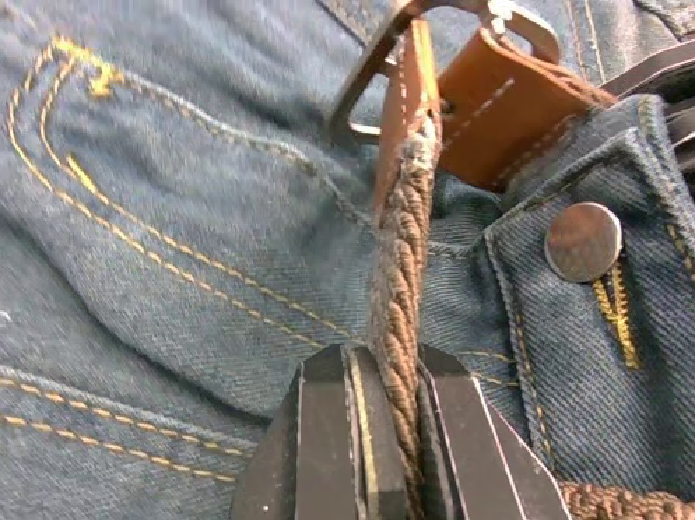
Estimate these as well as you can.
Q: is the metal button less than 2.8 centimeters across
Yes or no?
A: yes
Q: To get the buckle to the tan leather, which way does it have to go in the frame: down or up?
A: down
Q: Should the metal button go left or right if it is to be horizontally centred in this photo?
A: left
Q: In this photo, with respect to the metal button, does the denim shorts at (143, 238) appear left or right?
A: left
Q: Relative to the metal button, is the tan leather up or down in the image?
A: up
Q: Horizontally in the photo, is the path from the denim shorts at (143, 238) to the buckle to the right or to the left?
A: right
